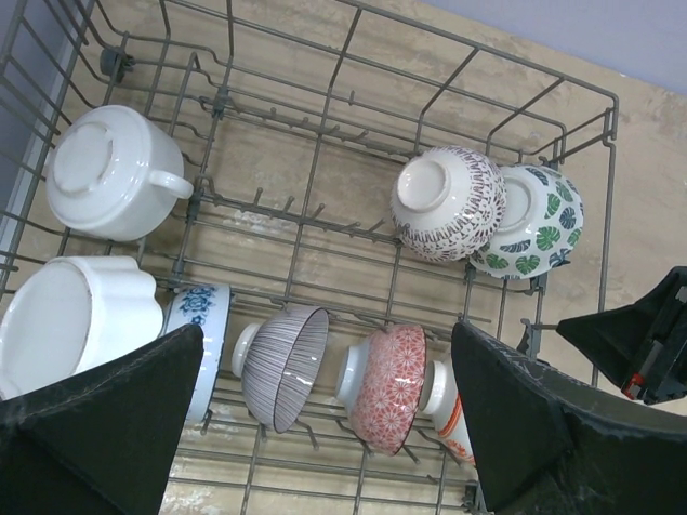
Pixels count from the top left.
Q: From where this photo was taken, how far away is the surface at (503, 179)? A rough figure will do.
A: 38 cm.
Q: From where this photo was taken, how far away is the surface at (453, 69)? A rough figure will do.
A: 55 cm.
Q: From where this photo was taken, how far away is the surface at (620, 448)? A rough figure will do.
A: 6 cm.
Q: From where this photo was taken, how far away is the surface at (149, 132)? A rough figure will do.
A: 33 cm.
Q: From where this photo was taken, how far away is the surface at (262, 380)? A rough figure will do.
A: 32 cm.
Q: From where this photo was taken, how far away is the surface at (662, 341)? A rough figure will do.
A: 29 cm.
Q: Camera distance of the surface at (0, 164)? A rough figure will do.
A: 42 cm.
